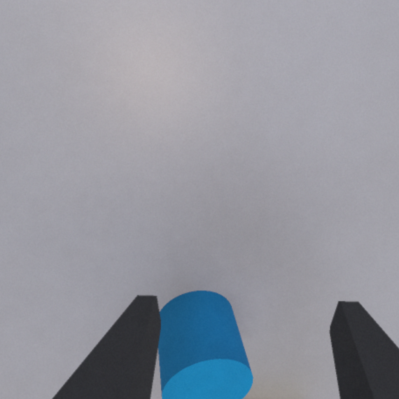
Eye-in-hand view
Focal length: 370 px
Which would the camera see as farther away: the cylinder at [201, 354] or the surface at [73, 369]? It's the surface at [73, 369].
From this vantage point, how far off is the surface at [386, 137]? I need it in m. Approximately 0.217 m.
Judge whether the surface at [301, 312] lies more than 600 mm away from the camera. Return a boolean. false
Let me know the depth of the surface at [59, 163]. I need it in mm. That's 195 mm.
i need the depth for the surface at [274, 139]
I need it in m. 0.207 m.
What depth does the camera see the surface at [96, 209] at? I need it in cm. The camera is 21.2 cm from the surface at [96, 209].
